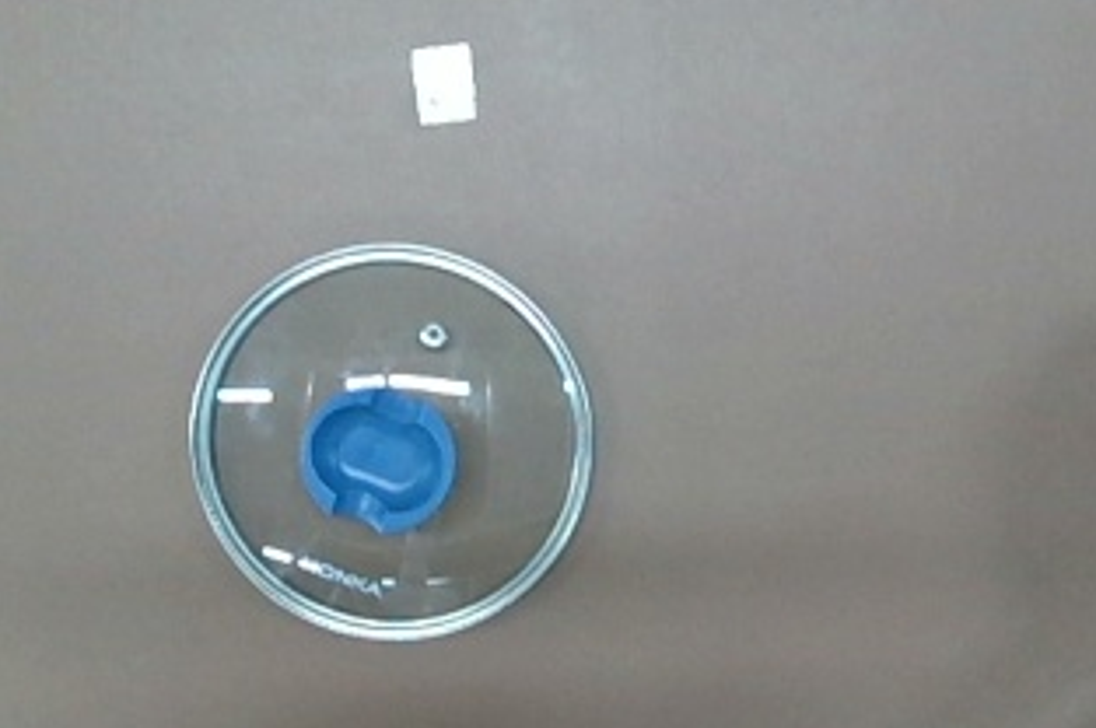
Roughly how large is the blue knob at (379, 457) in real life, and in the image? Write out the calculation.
Actual span: about 6.2 cm
Edge pixels: (306, 430), (453, 486)
Apparent span = sqrt((453 - 306)^2 + (486 - 430)^2) = 157 px
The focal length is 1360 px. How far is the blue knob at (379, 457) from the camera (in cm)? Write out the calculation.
Distance = focal length * actual span / apparent span = 1360 * 6.2 / 157 = 53.7 cm
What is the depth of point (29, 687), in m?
0.598
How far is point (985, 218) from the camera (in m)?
0.581
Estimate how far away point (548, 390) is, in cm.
58.6
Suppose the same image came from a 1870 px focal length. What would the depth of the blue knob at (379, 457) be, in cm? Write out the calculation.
Distance = focal length * actual span / apparent span = 1870 * 6.2 / 157 = 73.8 cm
